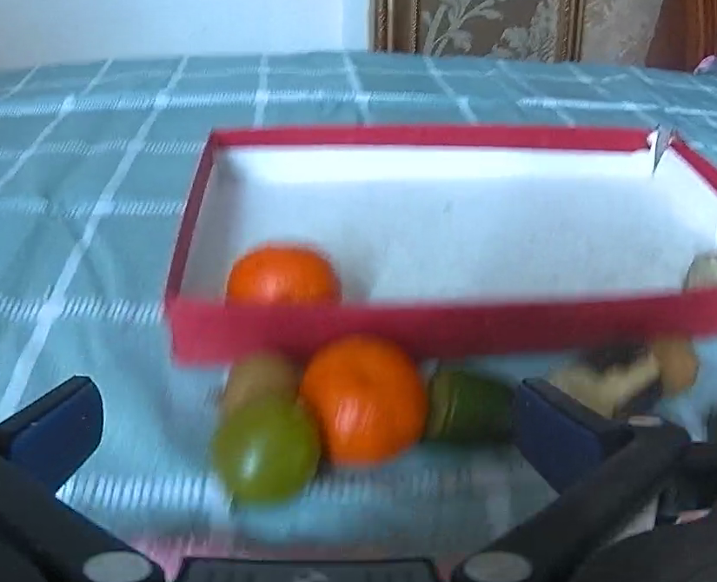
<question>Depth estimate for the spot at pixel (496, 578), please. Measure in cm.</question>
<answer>Looks like 6.4 centimetres.</answer>
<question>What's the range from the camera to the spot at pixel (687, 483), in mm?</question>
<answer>It's about 89 millimetres away.</answer>
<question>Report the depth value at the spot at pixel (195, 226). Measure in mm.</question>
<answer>Estimated at 311 millimetres.</answer>
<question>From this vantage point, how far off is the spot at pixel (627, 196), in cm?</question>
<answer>The spot at pixel (627, 196) sits about 40.2 centimetres away.</answer>
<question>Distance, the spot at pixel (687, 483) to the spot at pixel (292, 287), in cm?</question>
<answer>It's about 17.7 centimetres.</answer>
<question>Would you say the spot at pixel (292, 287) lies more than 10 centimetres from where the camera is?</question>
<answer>yes</answer>
